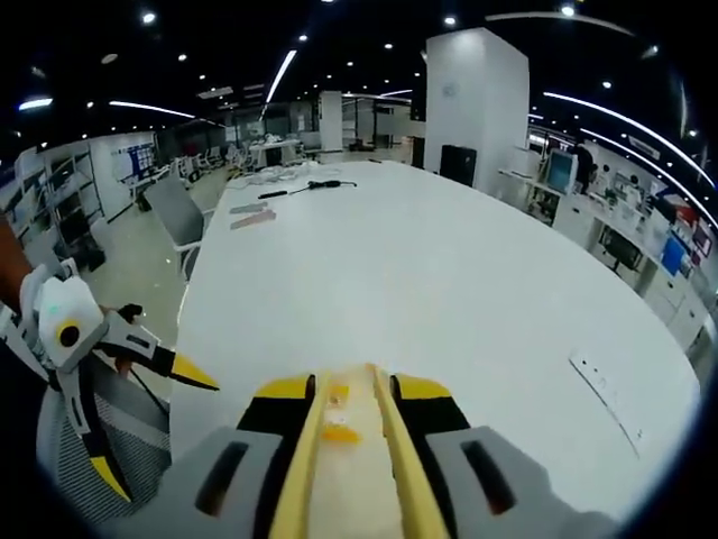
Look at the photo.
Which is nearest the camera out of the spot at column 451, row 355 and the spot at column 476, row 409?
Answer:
The spot at column 476, row 409.
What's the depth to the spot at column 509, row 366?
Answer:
26.7 centimetres.
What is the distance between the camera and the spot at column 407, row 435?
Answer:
6.0 centimetres.
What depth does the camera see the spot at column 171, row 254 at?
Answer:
235.5 centimetres.
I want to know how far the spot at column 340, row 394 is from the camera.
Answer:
23.7 centimetres.
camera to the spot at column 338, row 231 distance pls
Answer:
60.3 centimetres.
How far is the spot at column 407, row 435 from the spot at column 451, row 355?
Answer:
27.1 centimetres.
